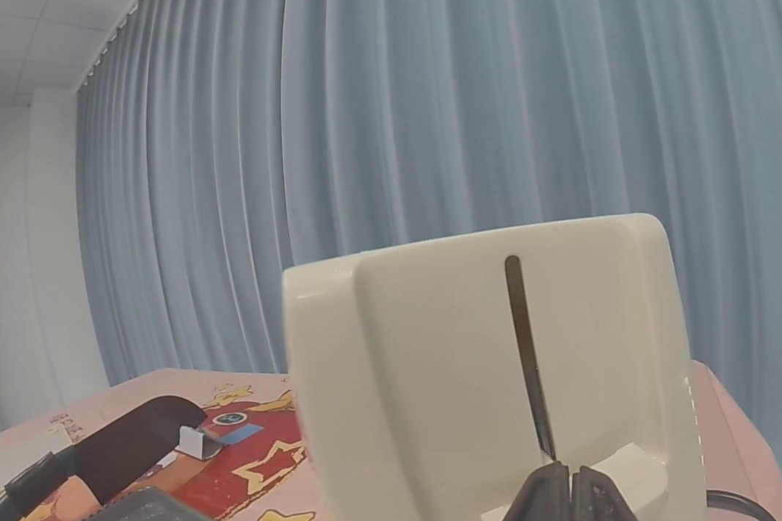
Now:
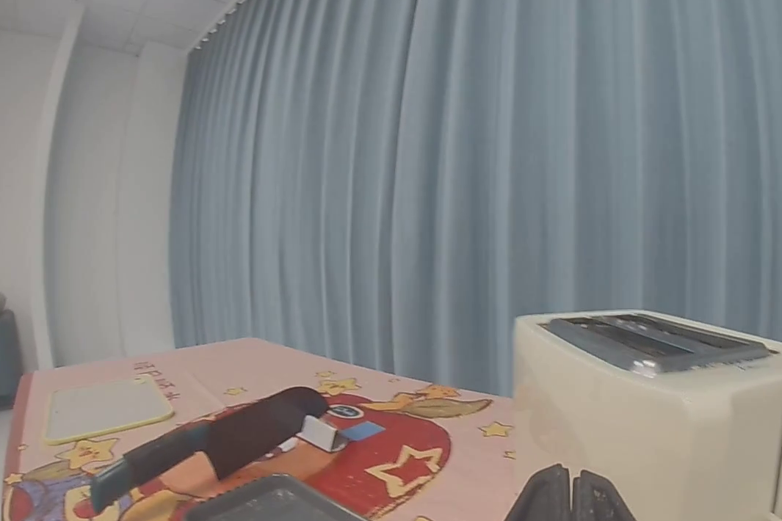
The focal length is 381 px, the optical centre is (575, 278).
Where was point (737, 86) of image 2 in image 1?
[617, 19]
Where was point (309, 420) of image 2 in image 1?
[184, 431]
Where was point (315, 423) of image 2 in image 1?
[189, 433]
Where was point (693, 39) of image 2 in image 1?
out of view
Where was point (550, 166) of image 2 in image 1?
[435, 132]
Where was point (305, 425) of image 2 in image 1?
[180, 436]
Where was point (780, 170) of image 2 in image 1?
[672, 99]
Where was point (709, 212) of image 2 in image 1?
[604, 152]
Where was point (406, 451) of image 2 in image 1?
[276, 446]
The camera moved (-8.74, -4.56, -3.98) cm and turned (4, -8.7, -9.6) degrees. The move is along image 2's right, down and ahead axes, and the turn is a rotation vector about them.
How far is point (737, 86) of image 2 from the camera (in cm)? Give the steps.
Match in image 1: (617, 19)
Lens distortion: too large to triangulate
Depth ≈ 86.1 cm
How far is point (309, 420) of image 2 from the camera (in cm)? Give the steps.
Match in image 1: (184, 431)
Lens distortion: too large to triangulate
Depth ≈ 35.7 cm
